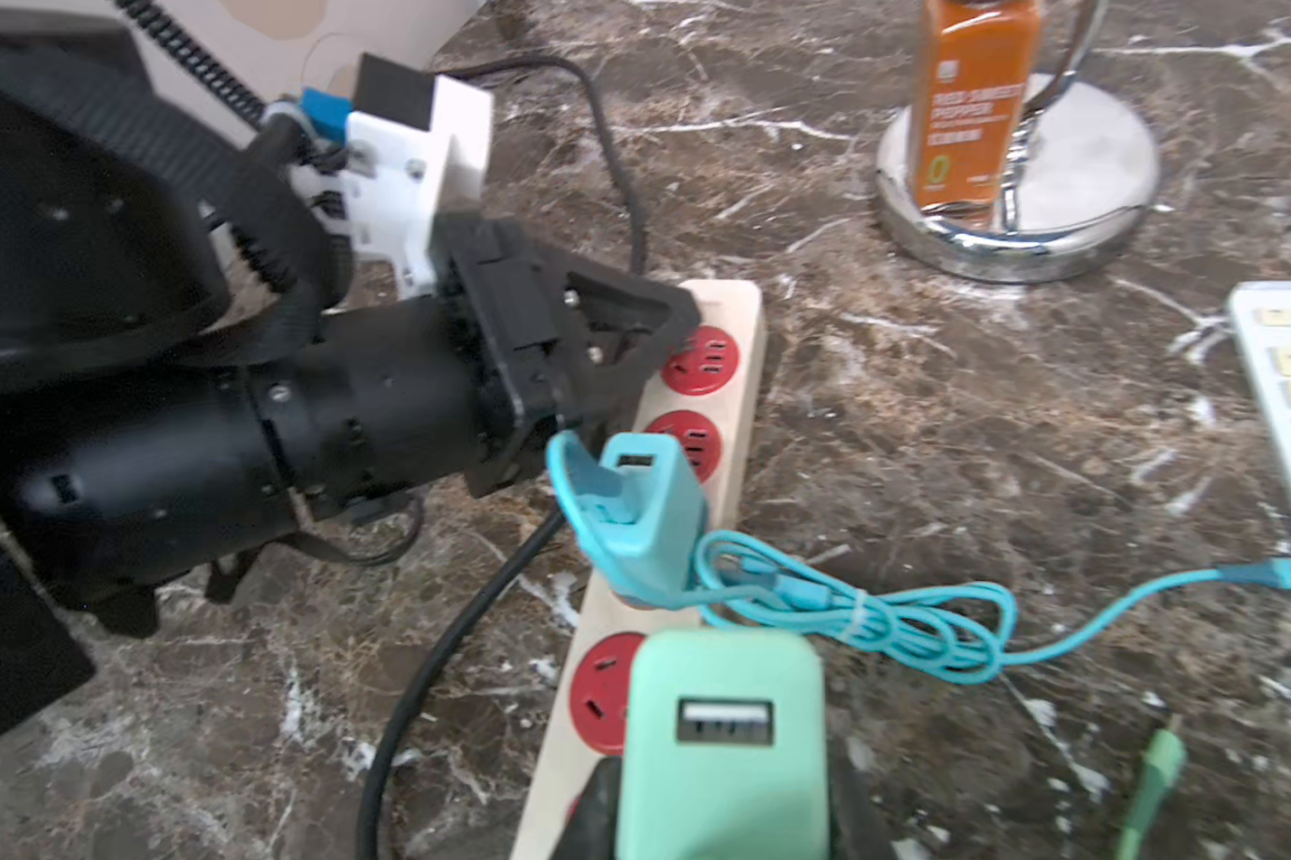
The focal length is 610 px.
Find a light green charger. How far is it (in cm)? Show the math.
Location: (720, 818)
Opposite edges: (619, 808), (827, 808)
Apparent size = 827 − 619 = 208 px
Physical size ≈ 2.5 cm
Distance = focal length × physical size ÷ apparent size = 610 × 2.5 ÷ 208 = 7.3 cm
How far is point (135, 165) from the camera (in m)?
0.12
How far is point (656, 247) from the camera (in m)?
0.36
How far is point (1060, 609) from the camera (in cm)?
22.5
